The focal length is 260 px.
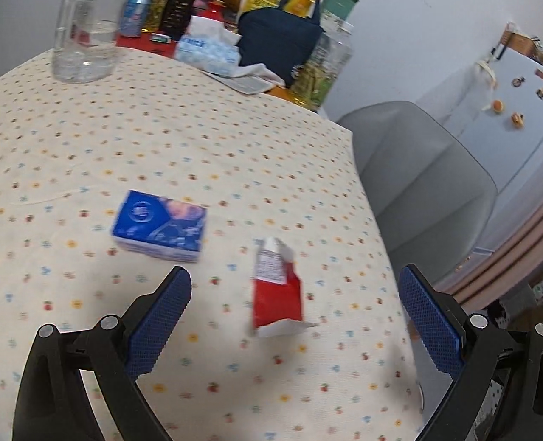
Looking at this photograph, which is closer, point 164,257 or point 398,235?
point 164,257

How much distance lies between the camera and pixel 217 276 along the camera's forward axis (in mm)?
213

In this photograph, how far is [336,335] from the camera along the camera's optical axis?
220 millimetres

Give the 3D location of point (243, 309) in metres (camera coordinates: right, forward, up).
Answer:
(-0.024, 0.203, -0.072)

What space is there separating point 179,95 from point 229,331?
1.190 ft

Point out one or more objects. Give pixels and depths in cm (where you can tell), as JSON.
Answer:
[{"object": "clear jug", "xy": [89, 14]}, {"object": "navy bag", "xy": [278, 39], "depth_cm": 52.0}, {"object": "dotted tablecloth", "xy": [165, 144], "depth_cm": 28.6}, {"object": "fridge", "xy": [526, 127]}, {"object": "blue packet", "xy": [161, 226], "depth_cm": 19.3}, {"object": "tissue pack", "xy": [208, 49], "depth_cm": 44.2}]

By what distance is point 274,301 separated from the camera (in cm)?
22.0

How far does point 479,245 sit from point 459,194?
66.9 centimetres

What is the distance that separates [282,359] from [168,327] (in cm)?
12.6

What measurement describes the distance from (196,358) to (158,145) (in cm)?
23.3

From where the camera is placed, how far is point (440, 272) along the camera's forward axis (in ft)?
1.52

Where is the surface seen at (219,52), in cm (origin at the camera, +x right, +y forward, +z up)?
(-11.6, 45.3, 34.3)

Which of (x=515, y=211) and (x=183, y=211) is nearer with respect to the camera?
(x=183, y=211)

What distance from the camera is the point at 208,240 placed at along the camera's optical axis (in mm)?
233

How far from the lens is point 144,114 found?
0.30m

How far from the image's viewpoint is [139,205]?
0.654 feet

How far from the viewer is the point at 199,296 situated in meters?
0.20

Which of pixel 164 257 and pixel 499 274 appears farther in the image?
pixel 499 274
